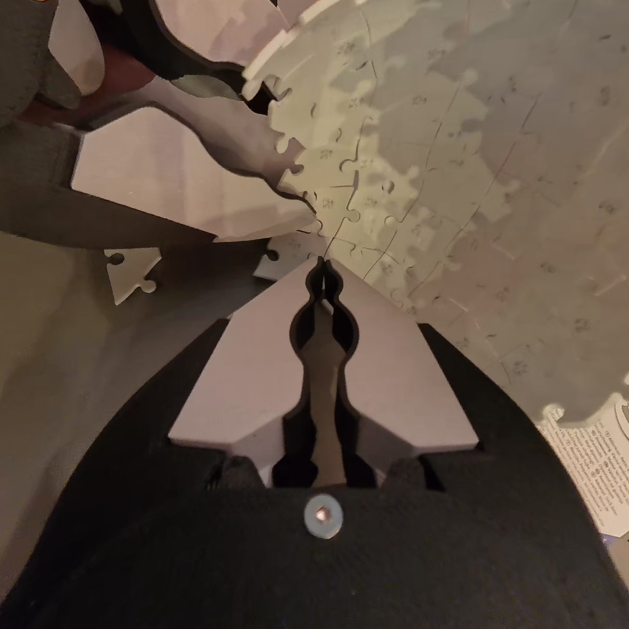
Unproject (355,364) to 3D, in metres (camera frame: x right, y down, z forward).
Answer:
(0.010, 0.012, 0.083)

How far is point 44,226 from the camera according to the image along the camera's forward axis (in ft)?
0.241

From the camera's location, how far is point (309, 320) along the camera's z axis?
0.106 metres

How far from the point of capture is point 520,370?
4.20 inches

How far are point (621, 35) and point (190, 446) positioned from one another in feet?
0.386

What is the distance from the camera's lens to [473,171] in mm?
114

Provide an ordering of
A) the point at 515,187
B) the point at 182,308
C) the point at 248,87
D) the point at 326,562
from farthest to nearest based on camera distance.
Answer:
the point at 182,308, the point at 515,187, the point at 248,87, the point at 326,562

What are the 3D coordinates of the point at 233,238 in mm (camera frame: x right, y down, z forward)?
(-28, -27, 111)

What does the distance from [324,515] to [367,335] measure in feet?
0.155

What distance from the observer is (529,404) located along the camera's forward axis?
10.1cm

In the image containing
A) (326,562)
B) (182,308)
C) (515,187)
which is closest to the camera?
(326,562)

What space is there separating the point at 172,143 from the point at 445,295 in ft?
0.370

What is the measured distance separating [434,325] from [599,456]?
0.122 metres

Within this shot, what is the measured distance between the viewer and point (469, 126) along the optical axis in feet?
0.342

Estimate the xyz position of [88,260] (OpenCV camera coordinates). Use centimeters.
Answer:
(-9.3, -2.3, 13.5)

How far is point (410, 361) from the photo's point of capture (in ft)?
0.273

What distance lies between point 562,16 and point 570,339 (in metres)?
0.080

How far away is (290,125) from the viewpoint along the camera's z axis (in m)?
0.099

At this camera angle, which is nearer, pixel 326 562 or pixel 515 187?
pixel 326 562

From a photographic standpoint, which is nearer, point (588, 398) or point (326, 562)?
point (326, 562)

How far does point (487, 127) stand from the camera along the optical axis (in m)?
0.100

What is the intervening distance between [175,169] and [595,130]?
10.9 cm

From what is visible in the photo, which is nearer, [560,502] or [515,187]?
[560,502]
